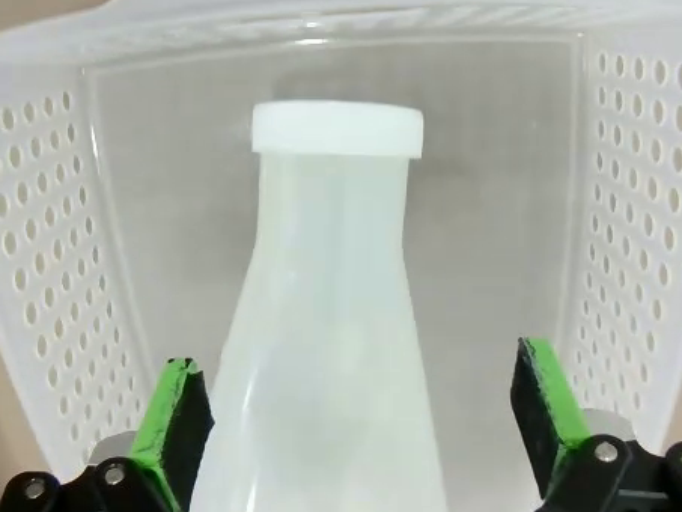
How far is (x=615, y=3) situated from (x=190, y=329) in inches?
7.75

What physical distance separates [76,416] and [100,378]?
2.3 centimetres

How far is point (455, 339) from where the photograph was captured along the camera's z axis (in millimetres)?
228

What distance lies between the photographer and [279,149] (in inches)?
5.80

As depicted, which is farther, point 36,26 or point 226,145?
point 226,145

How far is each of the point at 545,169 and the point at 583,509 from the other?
15.0cm

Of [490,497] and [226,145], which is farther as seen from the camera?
[490,497]

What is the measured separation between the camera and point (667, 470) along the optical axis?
8.3 centimetres

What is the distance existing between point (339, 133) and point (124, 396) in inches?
5.89

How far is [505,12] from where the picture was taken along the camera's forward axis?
14.8 cm

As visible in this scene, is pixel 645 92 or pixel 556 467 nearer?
pixel 556 467

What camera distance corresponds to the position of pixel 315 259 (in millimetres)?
152

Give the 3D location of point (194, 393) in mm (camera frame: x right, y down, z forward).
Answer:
(-35, 34, 127)

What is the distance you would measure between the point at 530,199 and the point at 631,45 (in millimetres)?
74

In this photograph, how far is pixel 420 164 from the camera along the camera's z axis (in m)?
0.20

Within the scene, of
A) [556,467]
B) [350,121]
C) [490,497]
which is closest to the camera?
[556,467]

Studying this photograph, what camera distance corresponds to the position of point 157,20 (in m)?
0.12

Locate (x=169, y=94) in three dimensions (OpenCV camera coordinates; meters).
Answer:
(-0.063, -0.059, 0.189)

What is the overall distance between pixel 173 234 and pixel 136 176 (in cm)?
2.7

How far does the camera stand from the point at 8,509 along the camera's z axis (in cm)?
7.9

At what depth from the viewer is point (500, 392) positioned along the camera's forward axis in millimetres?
239

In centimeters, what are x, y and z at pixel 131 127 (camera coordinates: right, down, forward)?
(-7.9, -4.8, 19.4)

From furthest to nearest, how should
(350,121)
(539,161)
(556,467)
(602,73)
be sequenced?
(539,161)
(602,73)
(350,121)
(556,467)
